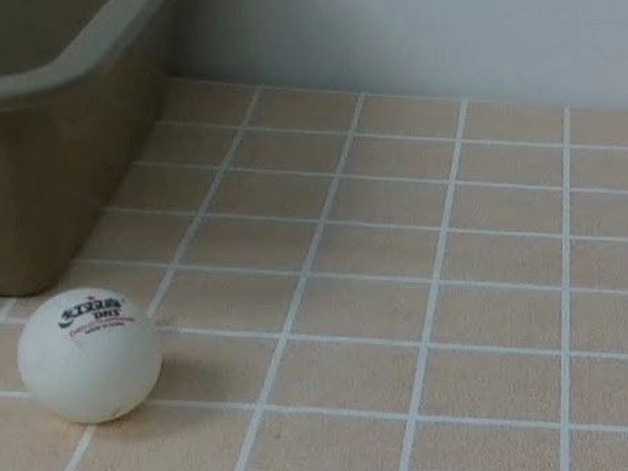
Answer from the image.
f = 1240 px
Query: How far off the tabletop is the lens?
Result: 23.9cm
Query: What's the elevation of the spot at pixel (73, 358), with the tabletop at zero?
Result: 3.0cm
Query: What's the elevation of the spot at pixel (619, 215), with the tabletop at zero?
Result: 0.0cm
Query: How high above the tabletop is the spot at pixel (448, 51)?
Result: 2.0cm
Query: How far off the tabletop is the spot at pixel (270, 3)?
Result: 3.7cm
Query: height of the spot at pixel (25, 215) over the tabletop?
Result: 3.9cm
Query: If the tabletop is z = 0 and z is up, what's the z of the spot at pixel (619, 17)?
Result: 4.2cm
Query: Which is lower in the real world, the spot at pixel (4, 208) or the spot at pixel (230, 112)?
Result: the spot at pixel (230, 112)
